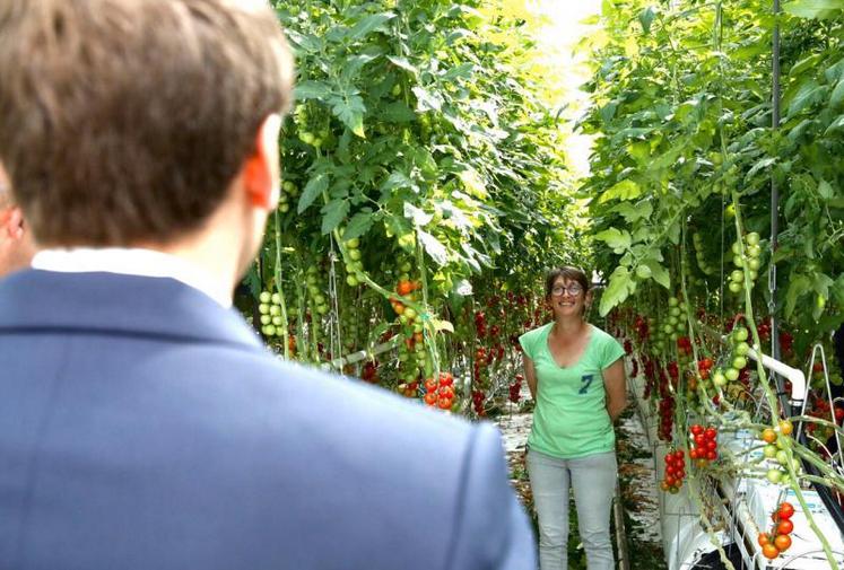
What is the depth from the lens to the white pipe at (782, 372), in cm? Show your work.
Edges: (750, 347), (802, 406)
Real size parallel to the image plane ≈ 16.5 cm
Apparent size = √((802 − 750)² + (406 − 347)²) = 79 px
Focal length ≈ 920 px
Distance from the camera = focal length × real size ÷ apparent size = 920 × 16.5 ÷ 79 = 192.2 cm
